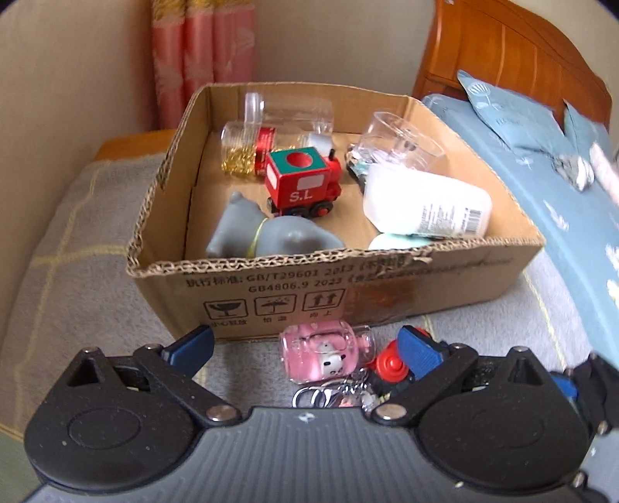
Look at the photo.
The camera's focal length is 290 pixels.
From the camera's viewpoint, the closer of the spot at x=230, y=215 and the spot at x=471, y=124 is the spot at x=230, y=215.
The Euclidean distance from the spot at x=199, y=113 to the spot at x=474, y=354 measures 278 millimeters.
Of the spot at x=199, y=113 and the spot at x=85, y=161, the one nearer the lens is the spot at x=199, y=113.
